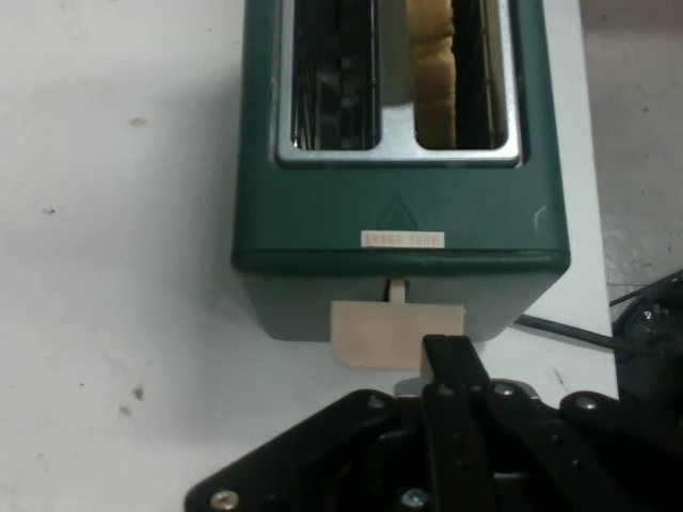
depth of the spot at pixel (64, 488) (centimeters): 36.0
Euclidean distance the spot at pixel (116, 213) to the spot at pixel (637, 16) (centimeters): 110.7
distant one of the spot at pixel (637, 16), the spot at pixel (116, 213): spot at pixel (637, 16)
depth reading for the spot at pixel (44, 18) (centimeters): 45.9
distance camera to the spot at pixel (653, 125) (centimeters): 111.2
